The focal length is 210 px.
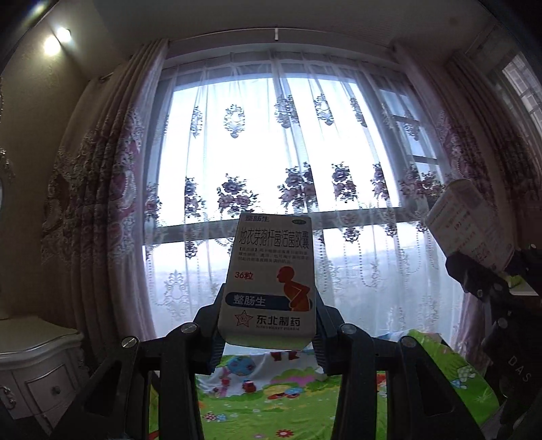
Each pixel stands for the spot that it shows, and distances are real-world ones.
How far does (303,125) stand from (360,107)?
0.400 meters

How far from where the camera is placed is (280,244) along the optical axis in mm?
102

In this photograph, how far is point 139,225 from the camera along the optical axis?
2.239ft

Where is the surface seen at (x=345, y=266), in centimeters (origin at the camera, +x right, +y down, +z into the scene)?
(30.6, 12.9, 78.2)

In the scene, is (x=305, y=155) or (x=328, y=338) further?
(x=305, y=155)

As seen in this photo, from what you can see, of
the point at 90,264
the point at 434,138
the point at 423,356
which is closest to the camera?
the point at 423,356

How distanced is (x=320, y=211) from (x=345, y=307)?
1.309ft

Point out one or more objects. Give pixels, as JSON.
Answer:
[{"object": "sheer-curtained window", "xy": [271, 142]}]

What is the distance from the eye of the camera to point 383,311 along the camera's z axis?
2.463 ft

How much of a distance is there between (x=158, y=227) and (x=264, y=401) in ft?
2.491

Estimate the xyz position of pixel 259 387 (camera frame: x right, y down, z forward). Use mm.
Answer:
(-25, 495, 543)

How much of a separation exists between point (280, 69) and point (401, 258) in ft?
3.933

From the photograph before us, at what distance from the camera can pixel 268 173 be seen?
0.831 metres

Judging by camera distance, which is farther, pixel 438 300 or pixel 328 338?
pixel 438 300

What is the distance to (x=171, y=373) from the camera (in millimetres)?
49

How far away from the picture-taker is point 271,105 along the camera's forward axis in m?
0.890

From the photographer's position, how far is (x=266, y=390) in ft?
1.725

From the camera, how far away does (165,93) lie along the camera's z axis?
0.907 metres
